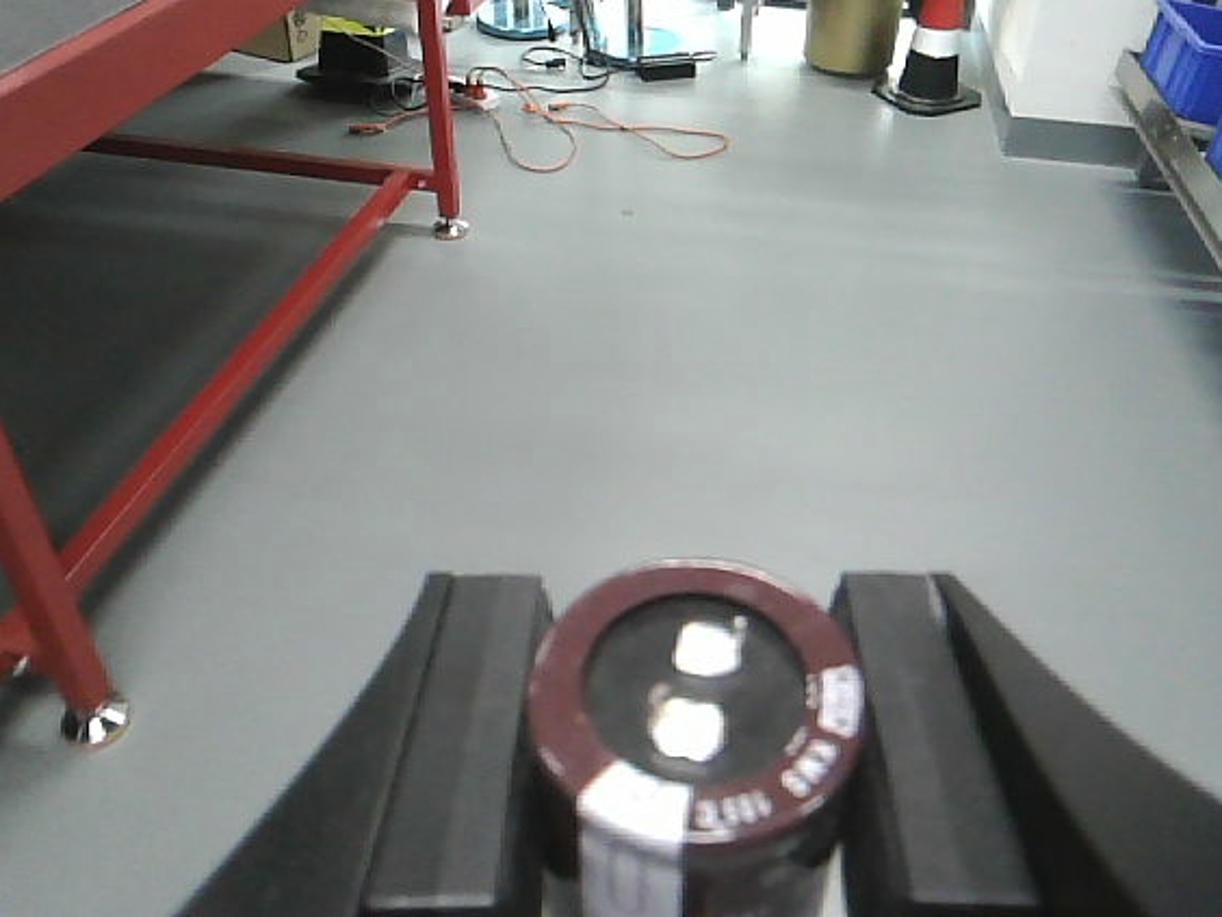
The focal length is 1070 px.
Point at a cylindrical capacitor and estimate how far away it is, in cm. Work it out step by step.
Pixel: (696, 699)
Opposite edges: (534, 738), (859, 738)
Size in the image = 859 − 534 = 325 px
True size ≈ 2.8 cm
Distance from the camera = focal length × true size ÷ size in the image = 1070 × 2.8 ÷ 325 = 9.2 cm
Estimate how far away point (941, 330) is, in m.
2.106
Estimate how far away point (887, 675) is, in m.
0.103
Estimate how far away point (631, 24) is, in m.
3.099
